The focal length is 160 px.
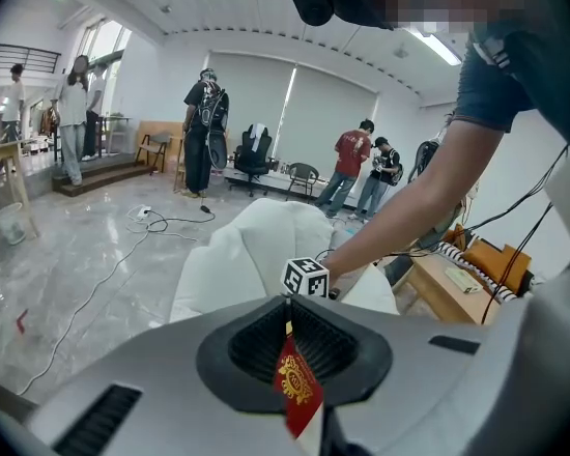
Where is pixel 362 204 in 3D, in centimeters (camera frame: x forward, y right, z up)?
(243.6, 128.9, 37.7)

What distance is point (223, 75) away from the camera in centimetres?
199.3

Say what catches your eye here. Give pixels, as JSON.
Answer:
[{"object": "book", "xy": [296, 390]}]

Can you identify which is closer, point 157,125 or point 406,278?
point 406,278

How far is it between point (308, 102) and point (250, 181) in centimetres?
181.3

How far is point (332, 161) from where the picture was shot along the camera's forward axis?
2.813 m

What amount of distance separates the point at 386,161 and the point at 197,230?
2.482 meters

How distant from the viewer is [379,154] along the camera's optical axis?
195.3cm

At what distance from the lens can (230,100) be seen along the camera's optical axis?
88.26 inches

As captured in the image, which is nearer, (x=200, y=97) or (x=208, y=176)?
(x=200, y=97)

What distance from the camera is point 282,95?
224.9cm

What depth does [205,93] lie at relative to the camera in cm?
118.6

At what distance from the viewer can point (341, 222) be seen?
221.2cm

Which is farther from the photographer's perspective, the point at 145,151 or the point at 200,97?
the point at 145,151

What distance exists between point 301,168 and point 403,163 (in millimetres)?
2272

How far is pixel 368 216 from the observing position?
249.4 centimetres

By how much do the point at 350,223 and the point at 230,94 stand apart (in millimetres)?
3091

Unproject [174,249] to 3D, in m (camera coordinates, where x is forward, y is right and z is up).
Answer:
(0.938, -0.750, -0.155)
